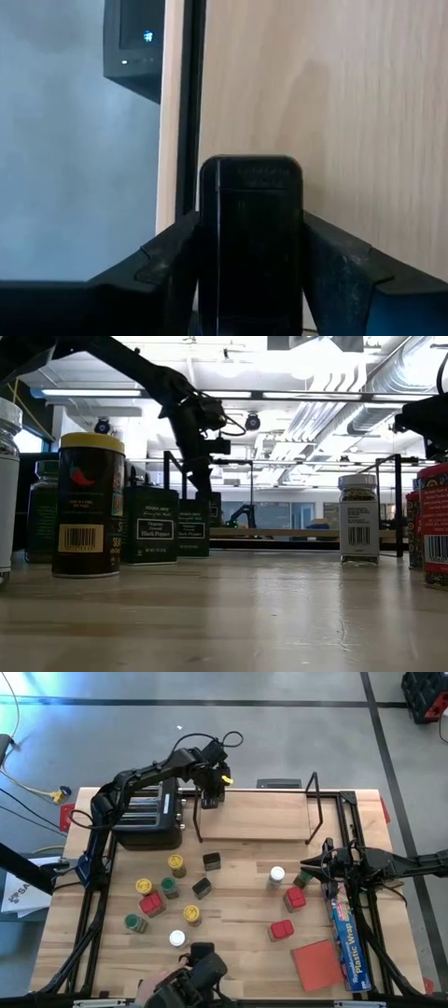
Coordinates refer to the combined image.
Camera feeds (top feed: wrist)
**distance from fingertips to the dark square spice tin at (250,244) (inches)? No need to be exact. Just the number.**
1

